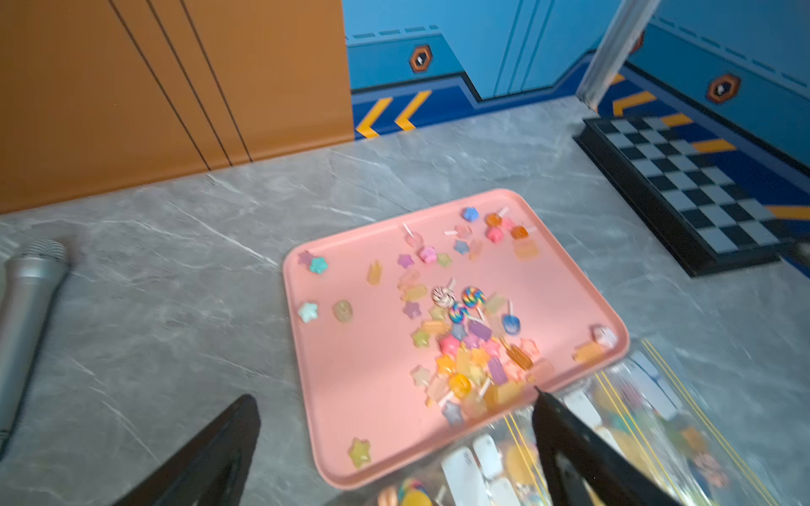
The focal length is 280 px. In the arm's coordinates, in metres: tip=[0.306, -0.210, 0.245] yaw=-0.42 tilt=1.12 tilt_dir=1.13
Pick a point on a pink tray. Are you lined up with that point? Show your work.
Pink tray: pixel (364, 401)
Going straight down, the gripper lands at: (383, 454)
Offset right in the image ≈ -0.021 m
Offset up in the image ≈ 0.044 m
Image right, in the arm's axes = (cos(yaw), sin(yaw)) = (cos(-0.42), sin(-0.42)) = (0.913, -0.408)
Image up, in the arm's axes = (-sin(yaw), cos(yaw)) = (0.408, 0.913)
Move = offset right * image right + offset up * image up = -0.021 * (0.913, -0.408) + 0.044 * (0.408, 0.913) = (-0.001, 0.049) m
New position = tip + move = (0.306, -0.210) + (-0.001, 0.049) = (0.305, -0.161) m
Distance to move = sqrt((-0.001)^2 + 0.049^2) = 0.049 m
Lined up (within 0.02 m)? 0.049 >= 0.02, so no
